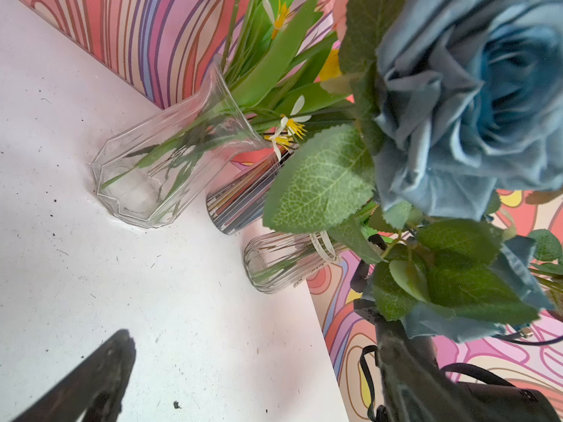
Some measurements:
In your own frame, how far and which ways do you need to move to touch the vase seen at column 155, row 165 (inches)? Leave out the unit. Use signs: + is right and up and forward.
=> [-3.9, +0.3, +7.1]
